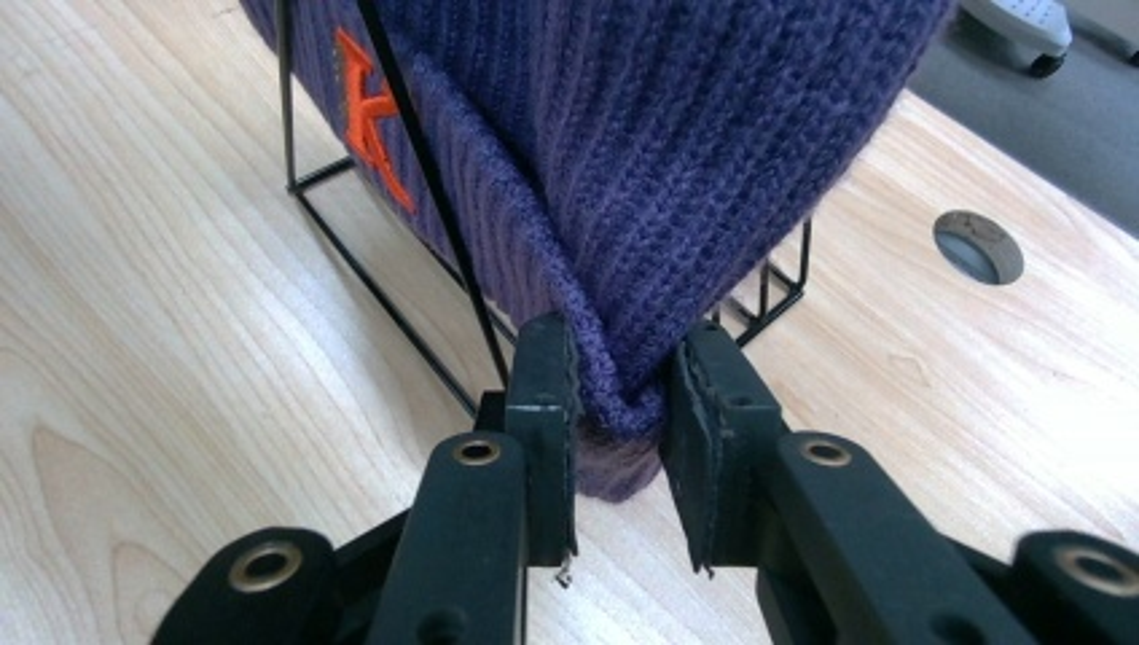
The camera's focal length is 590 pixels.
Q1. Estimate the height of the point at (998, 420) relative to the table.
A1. 0.0 cm

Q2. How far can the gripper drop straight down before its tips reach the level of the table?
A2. 12.4 cm

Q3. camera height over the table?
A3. 22.3 cm

